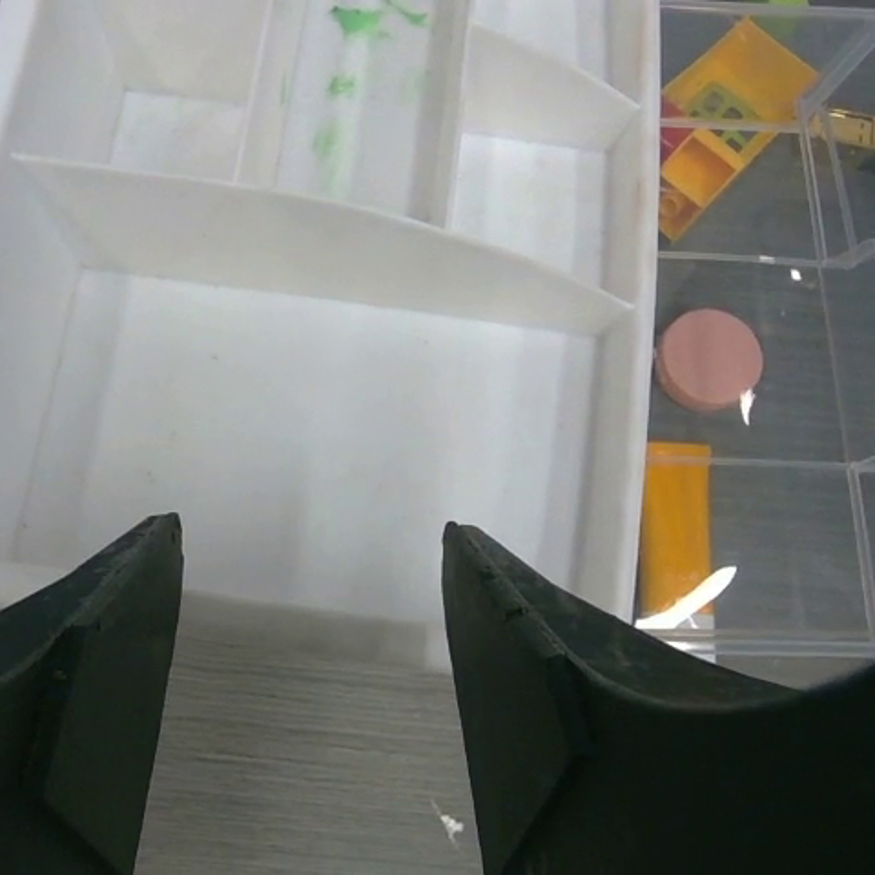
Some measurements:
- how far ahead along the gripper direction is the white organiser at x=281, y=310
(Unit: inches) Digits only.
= 3.6
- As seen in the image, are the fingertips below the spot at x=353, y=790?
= No
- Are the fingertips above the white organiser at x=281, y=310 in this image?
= No
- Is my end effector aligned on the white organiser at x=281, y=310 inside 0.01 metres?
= No
